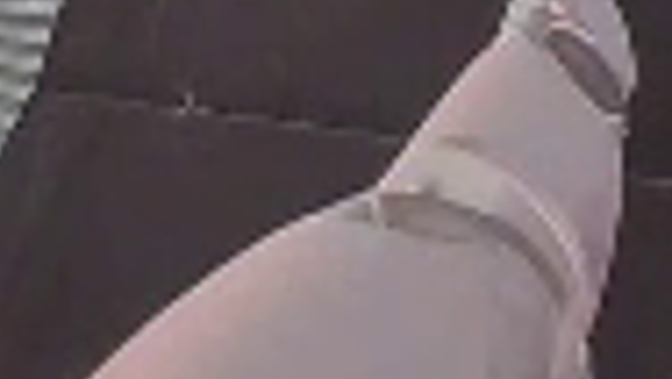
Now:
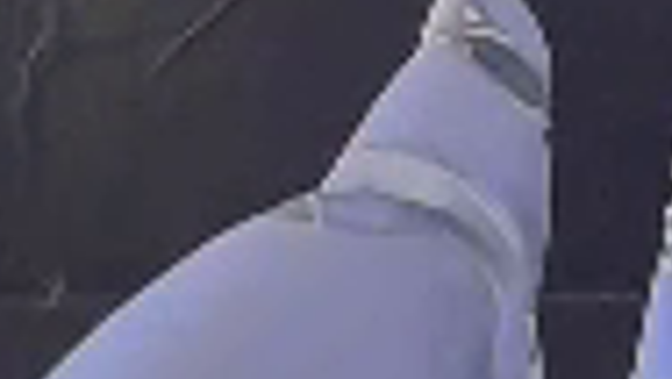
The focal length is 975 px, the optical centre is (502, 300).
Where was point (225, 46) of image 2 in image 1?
out of view
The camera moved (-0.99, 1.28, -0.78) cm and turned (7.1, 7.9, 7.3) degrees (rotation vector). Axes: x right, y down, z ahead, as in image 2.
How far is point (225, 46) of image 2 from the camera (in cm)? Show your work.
Match in image 1: out of view, so can't triangulate
Depth ≈ 102.6 cm
